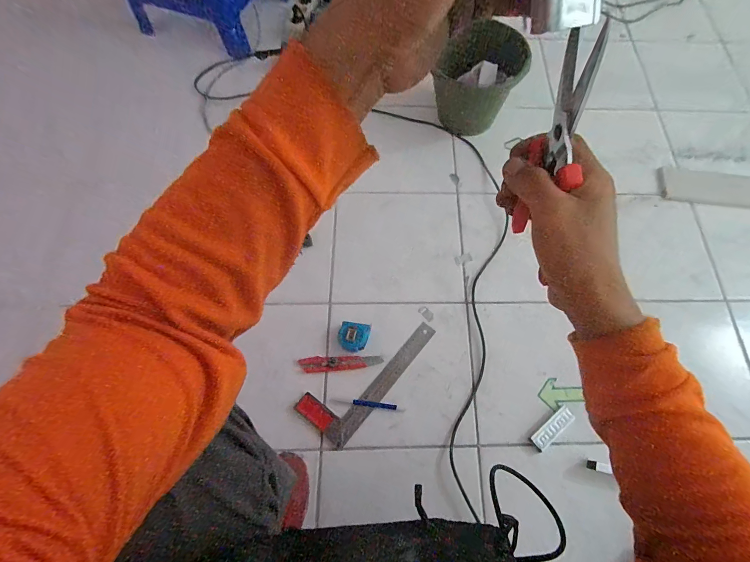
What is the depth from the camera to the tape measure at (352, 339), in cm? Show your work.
Edges: (337, 336), (369, 336)
True span across the view ~ 6.7 cm
Apparent span = 369 - 337 = 32 px
Focal length ~ 350 px
Distance from the camera = focal length * true span / apparent span = 350 * 6.7 / 32 = 73.3 cm
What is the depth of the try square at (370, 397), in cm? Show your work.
Edges: (424, 322), (325, 439)
True span across the view ~ 31.2 cm
Apparent span = sqrt((424 - 325)**2 + (439 - 322)**2) = 153 px
Distance from the camera = focal length * true span / apparent span = 350 * 31.2 / 153 = 71.4 cm
